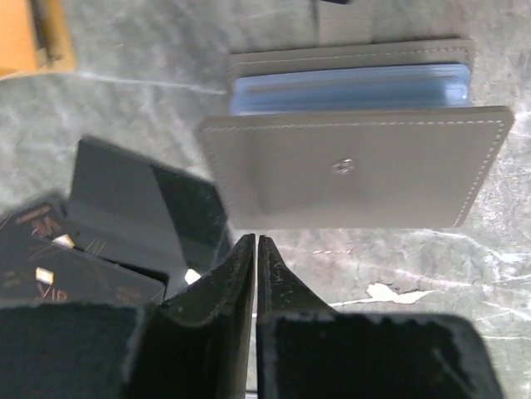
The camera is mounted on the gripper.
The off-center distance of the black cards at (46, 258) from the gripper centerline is 5.1 in to the left.
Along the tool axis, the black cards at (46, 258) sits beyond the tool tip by 1.0 in.
